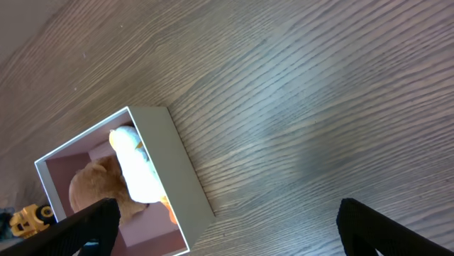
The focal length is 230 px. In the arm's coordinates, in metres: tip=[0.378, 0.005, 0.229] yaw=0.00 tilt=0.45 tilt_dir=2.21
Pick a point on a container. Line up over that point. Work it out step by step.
Container: pixel (179, 190)
Spot straight below the gripper: (272, 140)
Offset right in the picture ≈ -0.114 m
Offset up in the picture ≈ -0.064 m
Picture right, in the arm's axes = (cos(yaw), sin(yaw)) = (cos(0.00), sin(0.00)) = (1.000, 0.000)
Picture up, in the arm's axes = (-sin(yaw), cos(yaw)) = (0.000, 1.000)
Move = offset right × picture right + offset up × picture up = -0.114 × (1.000, 0.000) + (-0.064) × (0.000, 1.000) = (-0.114, -0.064) m
Target = tip + move = (0.378, 0.005) + (-0.114, -0.064) = (0.264, -0.059) m
Length of the move = √((-0.114)² + (-0.064)²) = 0.131 m
Lined up already (within 0.02 m)? 0.131 ≥ 0.02, so no
